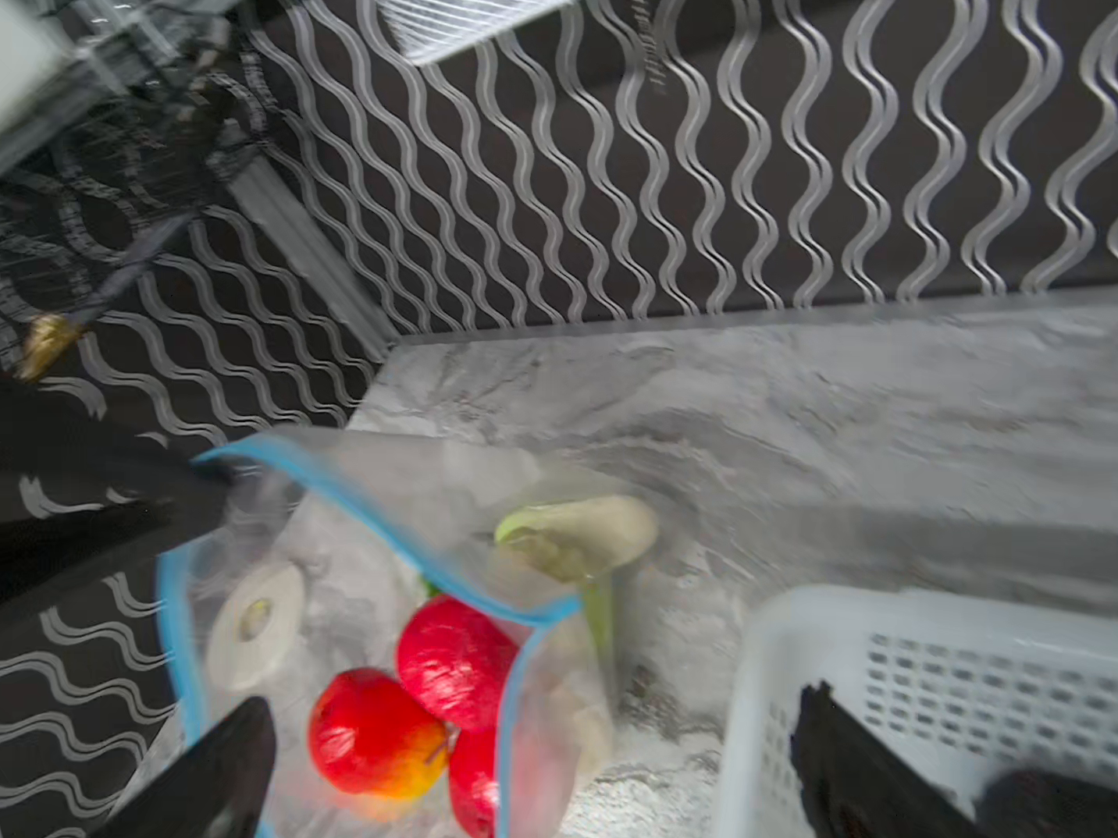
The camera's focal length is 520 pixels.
<question>How long is the glossy red-to-yellow fruit at [377, 743], measured along its longest visible side? Round it.</question>
<answer>It comes to about 6 cm.</answer>
<question>At what distance from the camera does the basket at [991, 688] appear? Round it.</question>
<answer>Around 22 cm.</answer>
<question>From the camera, how far is the red fruit at [471, 766]? Round it.</question>
<answer>About 23 cm from the camera.</answer>
